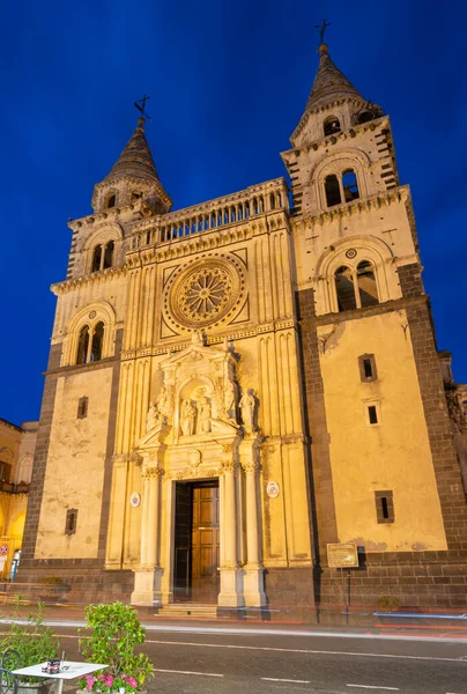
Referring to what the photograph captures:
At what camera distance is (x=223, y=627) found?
15055 mm

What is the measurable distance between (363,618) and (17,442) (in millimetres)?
34560

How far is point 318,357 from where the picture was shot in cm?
2200

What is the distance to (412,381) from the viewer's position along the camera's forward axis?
19.8m

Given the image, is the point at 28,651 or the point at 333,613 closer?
the point at 28,651

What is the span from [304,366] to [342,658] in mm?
13445

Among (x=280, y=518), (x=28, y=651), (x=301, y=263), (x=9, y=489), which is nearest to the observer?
(x=28, y=651)

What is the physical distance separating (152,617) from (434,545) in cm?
1036

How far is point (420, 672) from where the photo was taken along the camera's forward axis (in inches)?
336

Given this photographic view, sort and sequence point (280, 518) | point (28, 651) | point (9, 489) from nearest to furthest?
point (28, 651) < point (280, 518) < point (9, 489)

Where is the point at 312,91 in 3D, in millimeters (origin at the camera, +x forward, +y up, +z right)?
(30984, 15642, 4859)

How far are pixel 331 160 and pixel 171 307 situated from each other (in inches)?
447

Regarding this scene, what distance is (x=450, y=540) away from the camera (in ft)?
56.6

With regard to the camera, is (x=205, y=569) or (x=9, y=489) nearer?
(x=205, y=569)

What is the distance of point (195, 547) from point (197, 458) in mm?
4741

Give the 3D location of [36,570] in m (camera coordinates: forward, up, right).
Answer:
(23.28, -10.31, -9.09)

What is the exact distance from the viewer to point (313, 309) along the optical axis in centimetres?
2298

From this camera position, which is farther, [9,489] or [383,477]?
[9,489]

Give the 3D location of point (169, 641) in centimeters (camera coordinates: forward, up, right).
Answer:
(1232, -718, -157)

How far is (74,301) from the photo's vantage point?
2938 centimetres

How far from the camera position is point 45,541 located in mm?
23781

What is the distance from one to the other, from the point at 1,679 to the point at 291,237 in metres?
22.1

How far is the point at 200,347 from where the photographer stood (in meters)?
23.4
